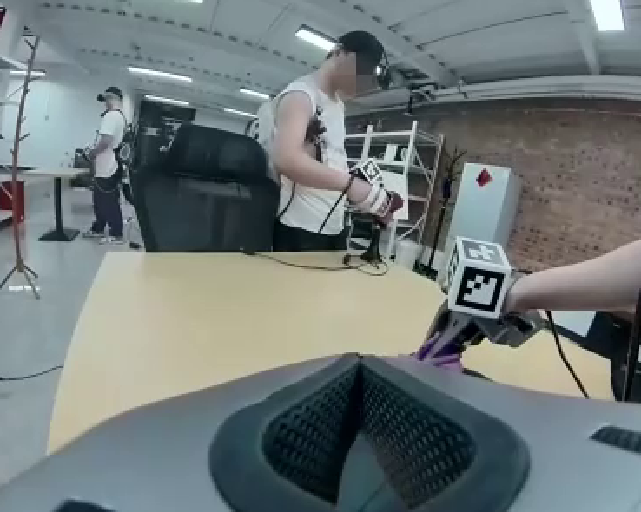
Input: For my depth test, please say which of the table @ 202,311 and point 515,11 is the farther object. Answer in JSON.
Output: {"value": "point 515,11"}
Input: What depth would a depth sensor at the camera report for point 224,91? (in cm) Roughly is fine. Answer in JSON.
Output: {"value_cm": 451}
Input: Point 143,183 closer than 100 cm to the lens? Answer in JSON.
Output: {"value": true}
